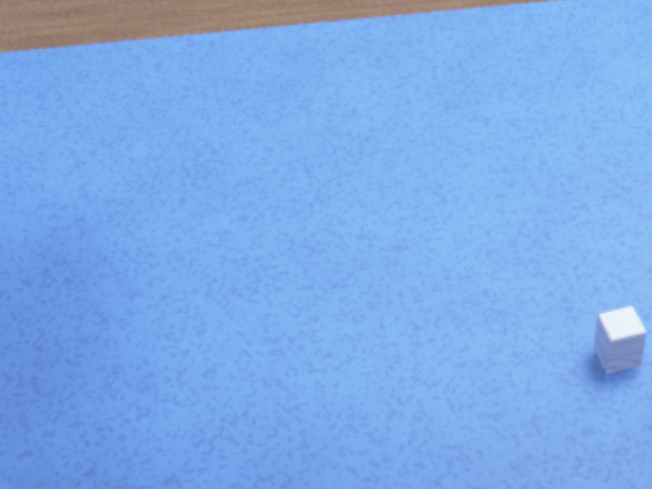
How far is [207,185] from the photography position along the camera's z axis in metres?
0.796

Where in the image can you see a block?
[620,339]

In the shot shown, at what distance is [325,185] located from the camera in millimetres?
783

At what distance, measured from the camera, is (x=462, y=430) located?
2.038 feet

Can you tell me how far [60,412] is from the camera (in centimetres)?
66.6
